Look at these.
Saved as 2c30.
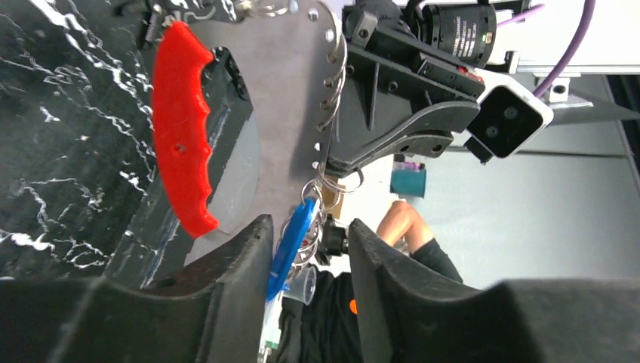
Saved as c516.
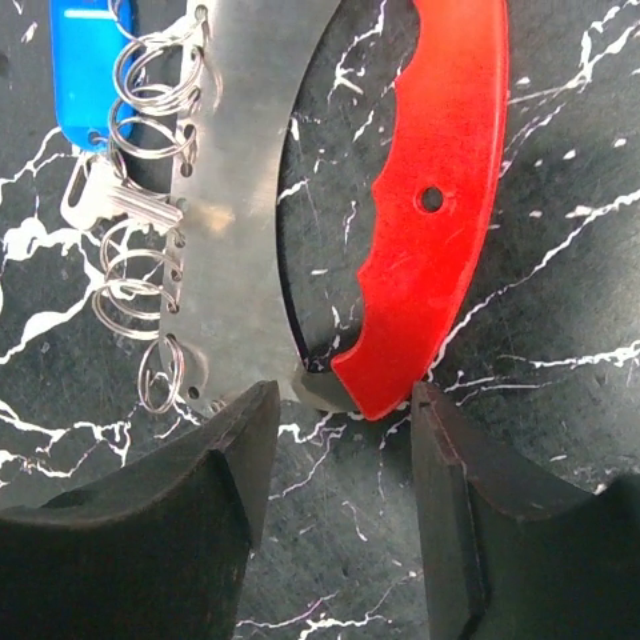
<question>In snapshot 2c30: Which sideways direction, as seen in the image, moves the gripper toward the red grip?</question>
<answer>Left</answer>
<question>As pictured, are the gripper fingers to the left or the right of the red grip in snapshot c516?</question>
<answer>Left</answer>
